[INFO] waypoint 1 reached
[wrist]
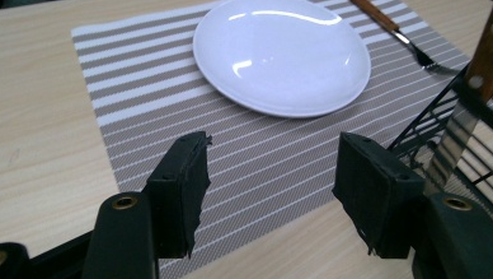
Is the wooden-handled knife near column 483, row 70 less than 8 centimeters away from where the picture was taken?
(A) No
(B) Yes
A
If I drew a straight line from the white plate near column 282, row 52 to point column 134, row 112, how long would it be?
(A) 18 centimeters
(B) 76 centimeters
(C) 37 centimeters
A
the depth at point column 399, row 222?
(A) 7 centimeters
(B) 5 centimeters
A
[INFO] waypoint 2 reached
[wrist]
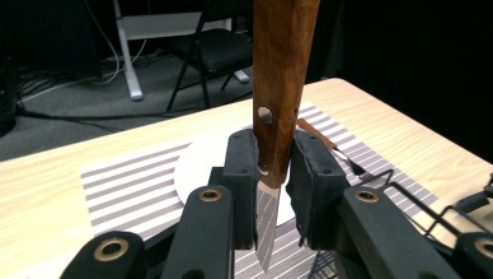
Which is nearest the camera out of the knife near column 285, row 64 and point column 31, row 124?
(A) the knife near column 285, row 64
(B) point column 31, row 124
A
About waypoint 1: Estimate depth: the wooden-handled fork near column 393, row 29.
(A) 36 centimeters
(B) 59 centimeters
A
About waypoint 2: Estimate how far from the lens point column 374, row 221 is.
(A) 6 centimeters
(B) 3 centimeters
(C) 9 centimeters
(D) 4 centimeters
A
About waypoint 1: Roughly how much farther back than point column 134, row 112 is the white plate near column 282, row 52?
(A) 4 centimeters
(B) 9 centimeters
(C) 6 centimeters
C
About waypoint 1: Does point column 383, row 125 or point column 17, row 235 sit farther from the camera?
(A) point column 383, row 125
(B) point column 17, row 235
A
